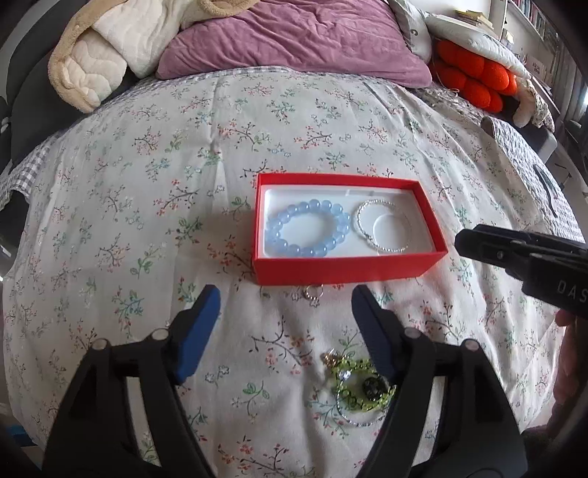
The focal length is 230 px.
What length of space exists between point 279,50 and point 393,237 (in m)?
0.54

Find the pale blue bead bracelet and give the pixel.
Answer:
(307,229)

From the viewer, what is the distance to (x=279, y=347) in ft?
0.58

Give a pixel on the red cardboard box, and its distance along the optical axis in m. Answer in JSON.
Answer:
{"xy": [346, 270], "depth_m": 0.187}

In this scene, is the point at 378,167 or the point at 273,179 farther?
the point at 378,167

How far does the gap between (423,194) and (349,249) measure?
11.1 cm

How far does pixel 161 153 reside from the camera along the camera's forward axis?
0.30 m

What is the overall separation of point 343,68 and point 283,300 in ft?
1.95

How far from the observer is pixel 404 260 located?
0.18m

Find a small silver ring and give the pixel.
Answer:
(312, 293)

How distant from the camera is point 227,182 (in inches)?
10.61

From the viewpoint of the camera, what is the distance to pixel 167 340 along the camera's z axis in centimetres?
6.8

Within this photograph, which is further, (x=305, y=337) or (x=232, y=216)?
(x=232, y=216)

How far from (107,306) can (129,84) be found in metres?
0.65

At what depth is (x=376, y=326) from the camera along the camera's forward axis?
7.9cm

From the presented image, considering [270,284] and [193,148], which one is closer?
[270,284]

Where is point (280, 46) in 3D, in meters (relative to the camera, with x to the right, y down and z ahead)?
(-0.011, -0.474, 0.436)

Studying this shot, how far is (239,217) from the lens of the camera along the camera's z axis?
250 mm

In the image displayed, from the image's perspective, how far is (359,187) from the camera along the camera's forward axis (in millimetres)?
228

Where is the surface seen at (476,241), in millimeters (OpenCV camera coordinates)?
(128, 7, 110)
